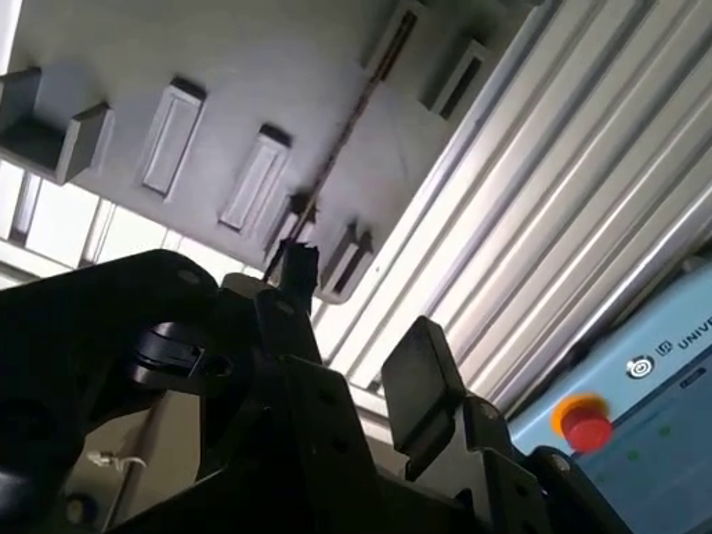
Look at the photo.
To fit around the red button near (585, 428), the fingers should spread 1.0 inches.
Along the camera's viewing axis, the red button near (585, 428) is 13.3 inches out.
